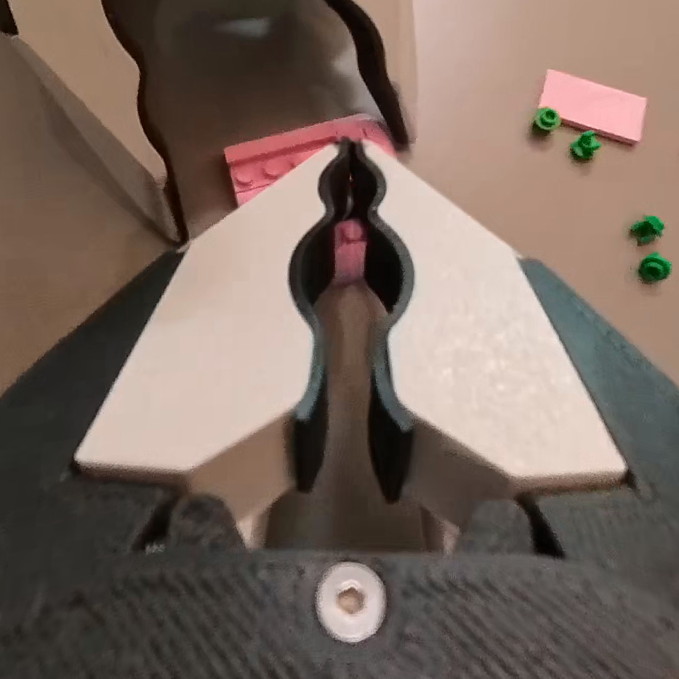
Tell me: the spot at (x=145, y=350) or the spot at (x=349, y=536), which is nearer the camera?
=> the spot at (x=145, y=350)
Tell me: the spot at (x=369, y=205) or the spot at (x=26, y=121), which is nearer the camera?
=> the spot at (x=369, y=205)
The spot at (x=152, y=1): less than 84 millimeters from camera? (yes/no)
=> no
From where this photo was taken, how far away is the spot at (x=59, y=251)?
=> 163 millimeters
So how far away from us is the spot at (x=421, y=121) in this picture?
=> 169 millimeters
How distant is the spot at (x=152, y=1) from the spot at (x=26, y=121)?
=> 55 millimeters
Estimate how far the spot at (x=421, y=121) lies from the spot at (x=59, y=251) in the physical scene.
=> 111 millimeters
